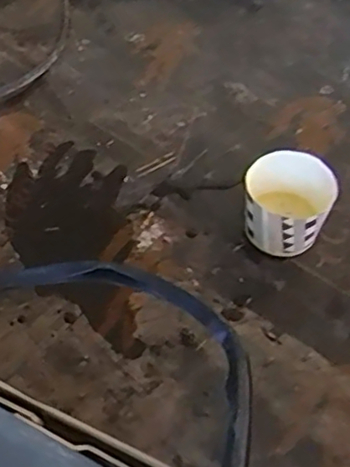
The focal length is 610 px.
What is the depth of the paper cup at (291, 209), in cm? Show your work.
Edge pixels: (291, 149), (291, 257)
Real size ≈ 7.5 cm
Size in the image = 257 − 149 = 108 px
Depth = focal length × real size ÷ size in the image = 610 × 7.5 ÷ 108 = 42.4 cm
